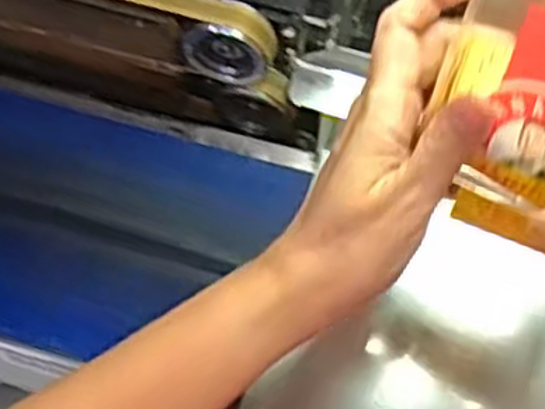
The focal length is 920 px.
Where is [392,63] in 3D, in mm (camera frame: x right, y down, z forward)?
(47, -56, 359)

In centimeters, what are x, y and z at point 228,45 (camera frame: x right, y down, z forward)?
(-2.4, -8.5, 48.8)

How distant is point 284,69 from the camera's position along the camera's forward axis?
0.514 meters

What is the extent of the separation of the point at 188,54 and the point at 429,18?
0.576 feet

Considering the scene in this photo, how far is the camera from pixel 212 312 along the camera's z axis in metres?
0.364

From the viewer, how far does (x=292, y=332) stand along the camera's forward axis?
0.358 metres

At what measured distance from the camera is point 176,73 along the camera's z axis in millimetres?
523

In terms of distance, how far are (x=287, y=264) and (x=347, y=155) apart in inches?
1.92

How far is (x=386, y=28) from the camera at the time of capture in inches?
14.15

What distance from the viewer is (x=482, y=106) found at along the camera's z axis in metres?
0.330

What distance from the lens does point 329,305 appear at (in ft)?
1.169

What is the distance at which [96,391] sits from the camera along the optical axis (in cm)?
35.7

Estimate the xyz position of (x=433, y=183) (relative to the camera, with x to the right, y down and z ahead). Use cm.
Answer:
(6.0, -0.8, 34.2)

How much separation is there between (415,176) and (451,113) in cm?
2.8

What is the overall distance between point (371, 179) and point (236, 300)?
7.1 centimetres

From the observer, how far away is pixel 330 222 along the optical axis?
13.93 inches

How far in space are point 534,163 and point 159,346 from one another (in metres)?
0.158

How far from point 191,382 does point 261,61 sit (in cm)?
20.0
